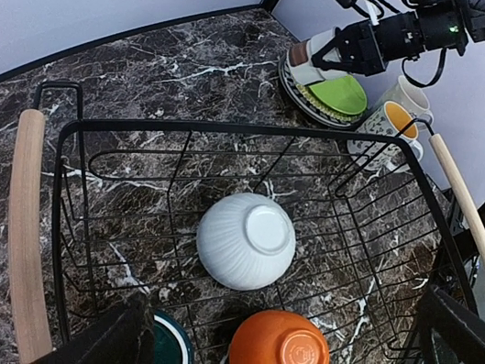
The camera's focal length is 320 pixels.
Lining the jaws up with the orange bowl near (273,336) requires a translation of 0.3in to the left and 7.8in down.
